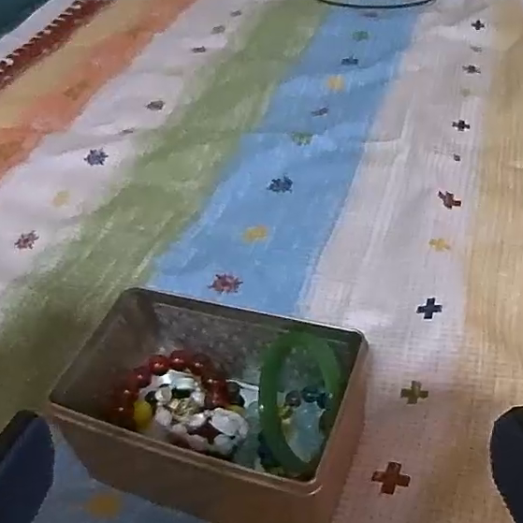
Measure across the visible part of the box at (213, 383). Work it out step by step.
Physical size ≈ 11.0 cm
Edges: (179, 509), (235, 308)
Apparent size = √((235 - 179)² + (509 - 308)²) = 209 px
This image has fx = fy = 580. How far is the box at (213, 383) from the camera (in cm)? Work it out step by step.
Distance = focal length · physical size / apparent size = 580 · 11.0 / 209 = 30.5 cm
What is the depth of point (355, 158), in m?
0.486
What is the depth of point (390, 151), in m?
0.487
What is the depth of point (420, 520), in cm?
26.2
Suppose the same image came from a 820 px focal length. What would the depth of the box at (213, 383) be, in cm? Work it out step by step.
Distance = focal length · physical size / apparent size = 820 · 11.0 / 209 = 43.2 cm
